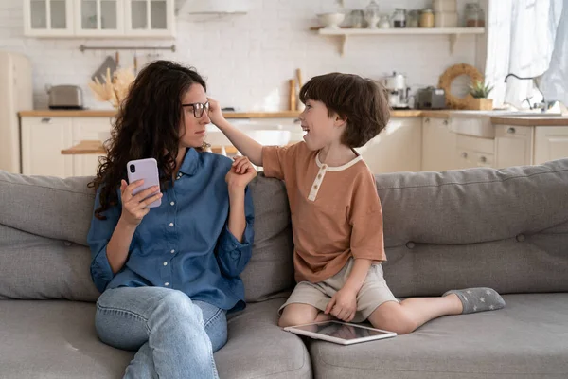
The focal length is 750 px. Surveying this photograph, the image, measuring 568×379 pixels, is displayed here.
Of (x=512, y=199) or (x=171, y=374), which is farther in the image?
(x=512, y=199)

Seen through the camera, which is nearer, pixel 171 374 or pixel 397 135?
pixel 171 374

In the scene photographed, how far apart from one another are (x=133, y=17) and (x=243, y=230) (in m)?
4.88

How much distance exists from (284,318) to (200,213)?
0.37m

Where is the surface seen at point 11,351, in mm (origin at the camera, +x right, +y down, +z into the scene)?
(-630, 374, 1742)

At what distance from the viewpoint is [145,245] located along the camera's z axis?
80.1 inches

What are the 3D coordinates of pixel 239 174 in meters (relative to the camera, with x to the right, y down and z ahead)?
(-0.13, -0.04, 2.10)

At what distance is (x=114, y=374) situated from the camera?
5.50 feet

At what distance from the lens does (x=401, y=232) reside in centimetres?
224

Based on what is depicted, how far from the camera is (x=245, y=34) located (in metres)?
6.86

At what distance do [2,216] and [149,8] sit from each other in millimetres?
4699

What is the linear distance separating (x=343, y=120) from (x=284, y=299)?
1.83ft

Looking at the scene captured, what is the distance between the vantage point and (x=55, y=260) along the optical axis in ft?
7.14

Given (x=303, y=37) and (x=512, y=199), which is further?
(x=303, y=37)

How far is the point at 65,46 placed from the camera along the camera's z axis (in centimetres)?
678

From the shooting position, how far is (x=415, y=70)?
692 cm

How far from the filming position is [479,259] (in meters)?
2.29

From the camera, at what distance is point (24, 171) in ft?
21.4

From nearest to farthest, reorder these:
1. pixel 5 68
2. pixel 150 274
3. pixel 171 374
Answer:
pixel 171 374 < pixel 150 274 < pixel 5 68

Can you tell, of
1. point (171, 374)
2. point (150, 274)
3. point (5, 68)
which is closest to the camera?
point (171, 374)

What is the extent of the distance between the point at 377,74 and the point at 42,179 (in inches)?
198

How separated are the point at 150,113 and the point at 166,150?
0.36ft

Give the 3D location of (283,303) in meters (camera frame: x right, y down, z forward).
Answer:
(0.00, 0.33, 2.20)
